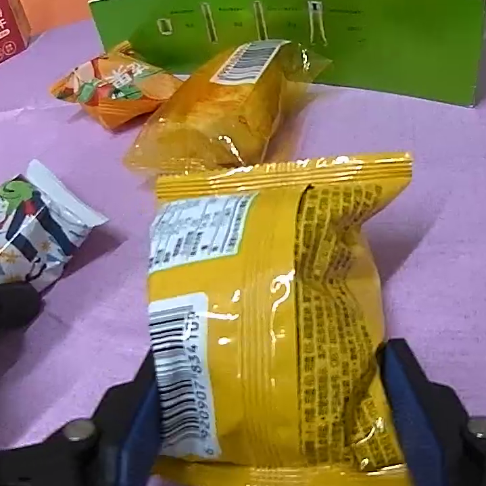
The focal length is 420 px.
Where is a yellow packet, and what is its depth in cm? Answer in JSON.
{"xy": [263, 278], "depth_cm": 10.3}
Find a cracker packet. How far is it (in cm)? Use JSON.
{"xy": [222, 117], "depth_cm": 17.4}
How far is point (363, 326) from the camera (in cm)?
10.9
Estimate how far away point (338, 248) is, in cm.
11.7
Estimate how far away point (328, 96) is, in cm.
23.4
